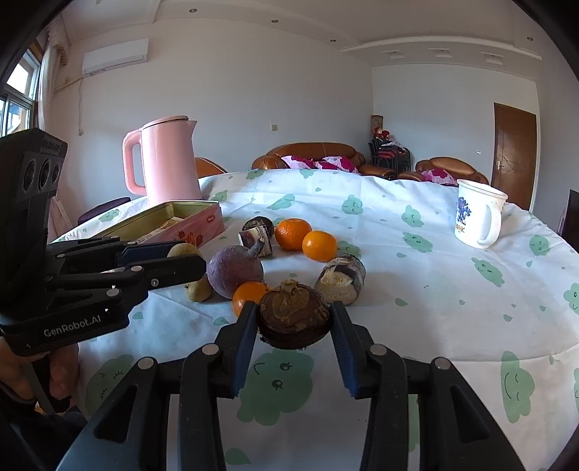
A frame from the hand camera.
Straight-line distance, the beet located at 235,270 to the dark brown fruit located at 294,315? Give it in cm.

8.7 cm

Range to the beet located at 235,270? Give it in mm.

176 mm

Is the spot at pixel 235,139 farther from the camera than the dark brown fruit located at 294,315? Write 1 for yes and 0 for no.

1

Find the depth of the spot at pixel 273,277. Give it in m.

0.231 m

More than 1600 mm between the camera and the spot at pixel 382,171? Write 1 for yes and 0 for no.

1

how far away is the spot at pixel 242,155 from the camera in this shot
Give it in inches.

104.5 in

